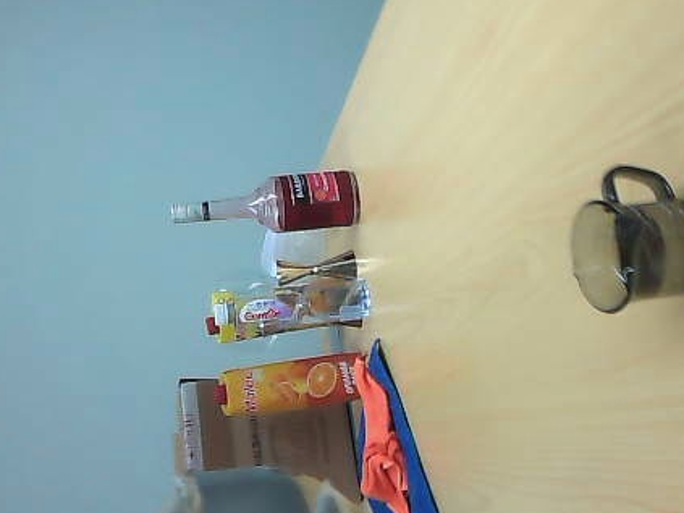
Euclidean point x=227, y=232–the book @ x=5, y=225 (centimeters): Not in view
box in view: Y
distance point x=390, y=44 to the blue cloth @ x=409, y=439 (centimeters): 52
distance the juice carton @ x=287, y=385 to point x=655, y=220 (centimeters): 91
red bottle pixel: x=287, y=201
